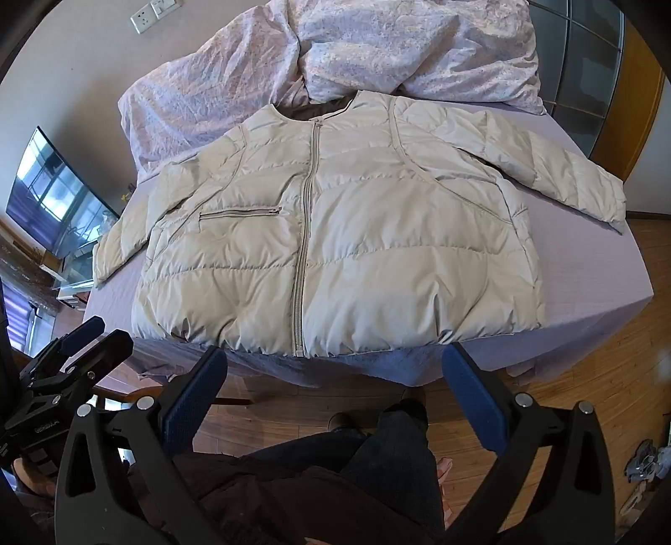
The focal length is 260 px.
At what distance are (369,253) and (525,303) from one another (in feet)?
0.579

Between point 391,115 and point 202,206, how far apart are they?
1.264 ft

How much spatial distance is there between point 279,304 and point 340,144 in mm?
301

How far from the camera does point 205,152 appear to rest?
500mm

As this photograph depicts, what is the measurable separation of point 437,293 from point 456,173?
17.8 centimetres

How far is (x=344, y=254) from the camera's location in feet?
0.907

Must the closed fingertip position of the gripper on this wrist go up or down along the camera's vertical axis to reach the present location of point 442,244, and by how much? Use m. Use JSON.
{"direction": "up", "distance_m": 0.066}

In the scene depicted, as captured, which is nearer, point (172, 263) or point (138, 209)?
point (172, 263)

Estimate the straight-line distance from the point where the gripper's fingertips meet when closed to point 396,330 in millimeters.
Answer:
113

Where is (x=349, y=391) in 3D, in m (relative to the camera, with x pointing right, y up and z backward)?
(0.061, -0.478, -0.960)

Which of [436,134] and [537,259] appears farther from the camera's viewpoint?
[436,134]

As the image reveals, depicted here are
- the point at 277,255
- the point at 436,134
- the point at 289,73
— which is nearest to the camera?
the point at 277,255

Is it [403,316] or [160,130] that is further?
[160,130]

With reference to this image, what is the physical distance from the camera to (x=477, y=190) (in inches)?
10.95

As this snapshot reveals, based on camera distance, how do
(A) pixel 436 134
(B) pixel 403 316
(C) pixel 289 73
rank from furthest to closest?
(C) pixel 289 73, (A) pixel 436 134, (B) pixel 403 316

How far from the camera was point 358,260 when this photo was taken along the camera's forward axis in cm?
26.4

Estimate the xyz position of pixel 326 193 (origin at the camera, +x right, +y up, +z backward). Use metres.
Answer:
(-0.010, 0.100, -0.319)

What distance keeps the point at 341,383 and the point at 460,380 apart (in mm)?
985

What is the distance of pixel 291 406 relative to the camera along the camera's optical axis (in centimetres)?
98.4

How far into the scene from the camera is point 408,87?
1.504ft

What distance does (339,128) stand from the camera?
44.4 cm

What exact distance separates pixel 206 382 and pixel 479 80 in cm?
67.1

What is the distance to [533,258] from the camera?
0.230 meters

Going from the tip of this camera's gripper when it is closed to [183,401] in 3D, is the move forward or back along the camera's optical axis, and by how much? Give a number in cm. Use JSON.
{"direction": "back", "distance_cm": 6.1}

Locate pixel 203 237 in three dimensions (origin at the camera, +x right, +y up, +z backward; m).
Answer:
(-0.179, 0.049, -0.320)

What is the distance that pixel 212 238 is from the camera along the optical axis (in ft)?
1.051

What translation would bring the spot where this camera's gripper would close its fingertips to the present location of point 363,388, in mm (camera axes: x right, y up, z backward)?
(116, -426, -824)
